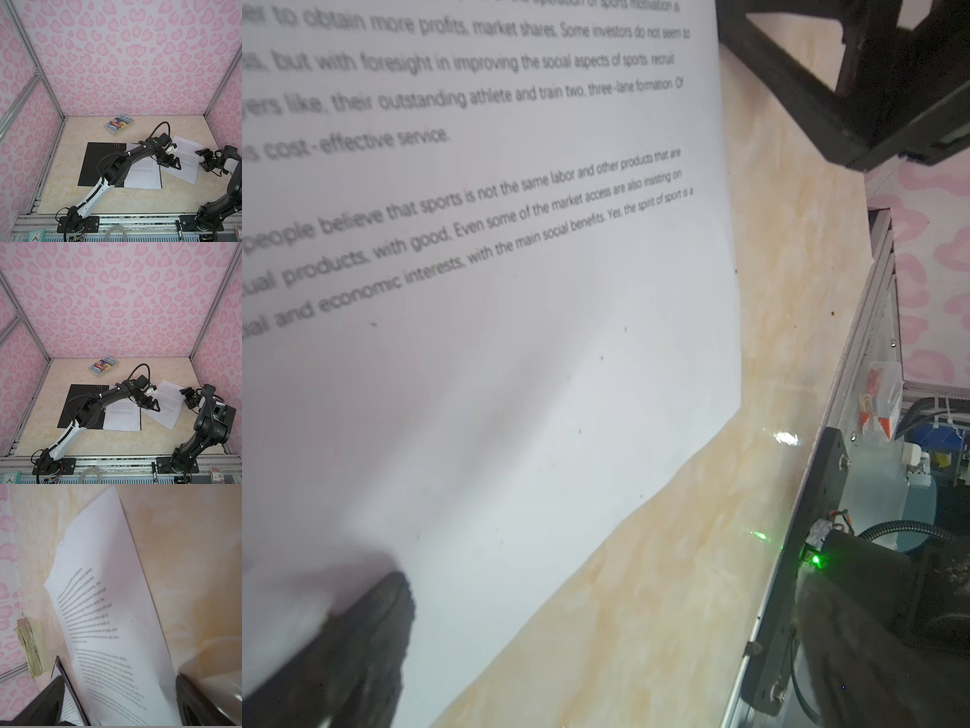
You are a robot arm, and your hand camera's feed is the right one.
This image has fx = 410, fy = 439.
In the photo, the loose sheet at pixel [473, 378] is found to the left of the gripper.
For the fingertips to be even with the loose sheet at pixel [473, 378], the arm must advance 1.0 in.
